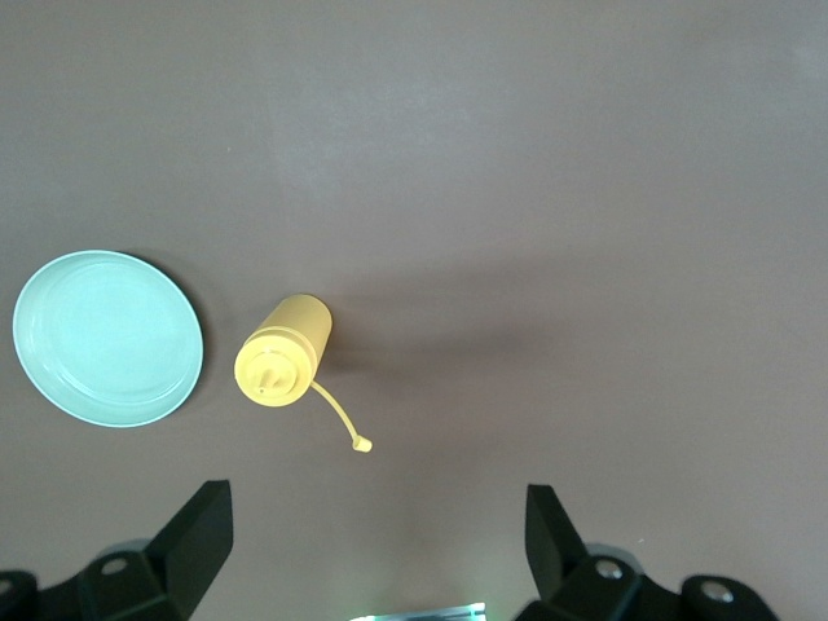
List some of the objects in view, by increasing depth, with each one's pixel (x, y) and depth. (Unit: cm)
- yellow squeeze bottle: [280, 360], 39.4 cm
- light blue plate: [109, 339], 55.3 cm

